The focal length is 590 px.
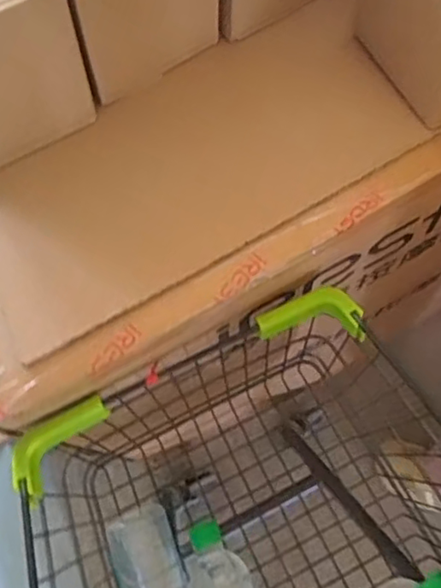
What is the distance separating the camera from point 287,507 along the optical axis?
74.3 centimetres

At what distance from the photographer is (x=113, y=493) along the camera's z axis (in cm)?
72.2

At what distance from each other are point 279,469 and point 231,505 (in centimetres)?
6.7

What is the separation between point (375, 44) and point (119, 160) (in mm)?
274

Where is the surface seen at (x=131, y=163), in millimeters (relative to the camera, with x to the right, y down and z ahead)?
(-90, -132, 572)

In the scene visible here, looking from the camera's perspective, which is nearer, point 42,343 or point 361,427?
point 42,343

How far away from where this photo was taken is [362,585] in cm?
73.0

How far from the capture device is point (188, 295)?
1.531ft

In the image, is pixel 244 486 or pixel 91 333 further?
pixel 244 486

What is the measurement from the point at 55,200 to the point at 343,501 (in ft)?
1.57

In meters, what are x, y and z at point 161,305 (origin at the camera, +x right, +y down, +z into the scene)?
(-0.047, 0.005, 0.464)

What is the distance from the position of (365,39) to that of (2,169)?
361 mm

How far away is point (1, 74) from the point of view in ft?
1.42

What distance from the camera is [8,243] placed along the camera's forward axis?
0.47 meters

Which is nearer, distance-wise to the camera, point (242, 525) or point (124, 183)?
point (124, 183)

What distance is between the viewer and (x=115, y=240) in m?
0.59

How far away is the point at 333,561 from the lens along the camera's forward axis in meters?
0.73

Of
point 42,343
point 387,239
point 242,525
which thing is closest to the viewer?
point 42,343

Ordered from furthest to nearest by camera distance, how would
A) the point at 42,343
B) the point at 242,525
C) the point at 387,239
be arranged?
the point at 242,525 → the point at 387,239 → the point at 42,343

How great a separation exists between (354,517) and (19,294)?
485mm

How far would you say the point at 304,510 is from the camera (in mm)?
744

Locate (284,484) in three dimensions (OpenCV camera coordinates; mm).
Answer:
(69, 208, 745)

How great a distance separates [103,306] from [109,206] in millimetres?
155
